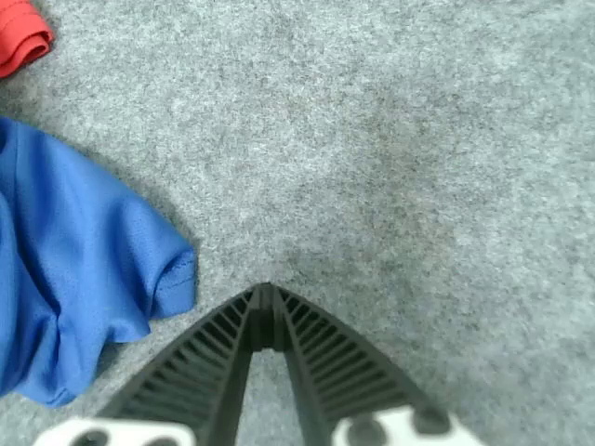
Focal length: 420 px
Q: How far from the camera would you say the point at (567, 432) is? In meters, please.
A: 0.138 m
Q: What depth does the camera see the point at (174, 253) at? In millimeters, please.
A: 150 mm
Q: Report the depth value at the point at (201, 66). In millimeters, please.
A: 185 mm
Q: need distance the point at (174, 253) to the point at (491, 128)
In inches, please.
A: 5.2 in
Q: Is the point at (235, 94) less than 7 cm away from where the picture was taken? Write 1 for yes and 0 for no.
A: 0
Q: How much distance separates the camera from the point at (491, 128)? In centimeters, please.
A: 17.0 cm
